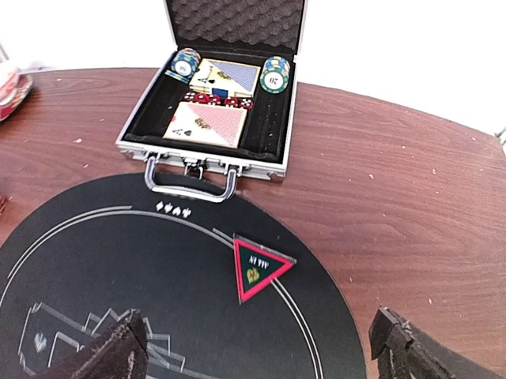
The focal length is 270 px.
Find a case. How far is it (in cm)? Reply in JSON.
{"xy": [247, 31], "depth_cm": 35.4}
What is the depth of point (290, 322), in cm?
23.3
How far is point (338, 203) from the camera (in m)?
0.30
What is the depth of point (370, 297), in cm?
24.8
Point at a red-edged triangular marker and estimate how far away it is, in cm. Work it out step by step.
Pixel: (261, 264)
Edge pixels: (243, 302), (266, 247)
Size in pixels = √((266 - 243)² + (302 - 247)²) = 60 px
Actual size ≈ 5.9 cm
Distance from the camera = focal length · actual size / size in pixels = 270 · 5.9 / 60 = 26.6 cm
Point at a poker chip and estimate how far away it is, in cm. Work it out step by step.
Pixel: (274, 76)
Edge pixels: (261, 74), (289, 75)
Size in pixels = √((289 - 261)² + (75 - 74)²) = 28 px
Actual size ≈ 3.9 cm
Distance from the camera = focal length · actual size / size in pixels = 270 · 3.9 / 28 = 37.6 cm
